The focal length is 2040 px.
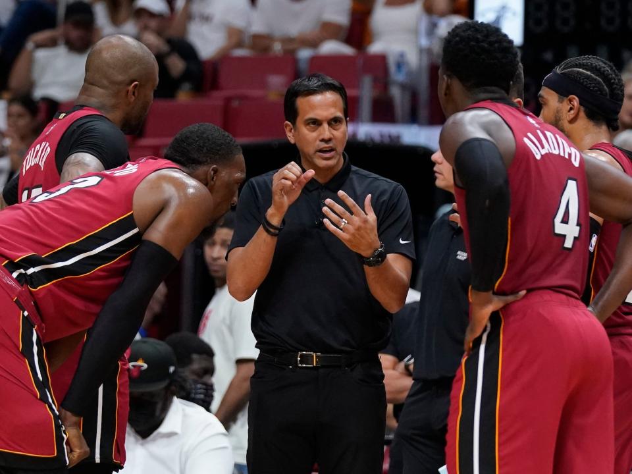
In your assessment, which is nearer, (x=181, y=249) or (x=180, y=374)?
(x=181, y=249)

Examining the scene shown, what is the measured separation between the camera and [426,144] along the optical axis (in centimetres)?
1670

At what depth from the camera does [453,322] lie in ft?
28.1

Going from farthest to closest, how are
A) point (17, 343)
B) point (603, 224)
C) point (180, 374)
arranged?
point (180, 374) > point (603, 224) > point (17, 343)

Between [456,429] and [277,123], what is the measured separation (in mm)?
11954

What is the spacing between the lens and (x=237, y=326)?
37.9 ft

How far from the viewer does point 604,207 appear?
714 centimetres

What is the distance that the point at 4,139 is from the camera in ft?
66.0

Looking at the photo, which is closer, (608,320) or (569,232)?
(569,232)

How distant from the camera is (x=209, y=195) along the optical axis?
708 cm

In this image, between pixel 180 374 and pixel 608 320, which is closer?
pixel 608 320

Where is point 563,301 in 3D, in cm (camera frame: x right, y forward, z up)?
(80, 660, -21)

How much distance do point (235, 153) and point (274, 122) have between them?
10810 millimetres

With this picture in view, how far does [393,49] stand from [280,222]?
1153 cm

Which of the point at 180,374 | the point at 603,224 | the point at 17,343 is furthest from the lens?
the point at 180,374

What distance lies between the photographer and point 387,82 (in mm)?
17203

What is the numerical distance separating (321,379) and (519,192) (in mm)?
1602

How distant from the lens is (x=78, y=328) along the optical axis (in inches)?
277

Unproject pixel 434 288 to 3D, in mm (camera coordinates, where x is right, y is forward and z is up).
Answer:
(506, 8742, -221)

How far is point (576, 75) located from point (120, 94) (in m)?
2.03

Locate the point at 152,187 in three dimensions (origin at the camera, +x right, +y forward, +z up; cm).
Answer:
(-55, 693, 17)

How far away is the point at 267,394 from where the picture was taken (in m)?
7.98

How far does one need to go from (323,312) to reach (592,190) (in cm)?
137
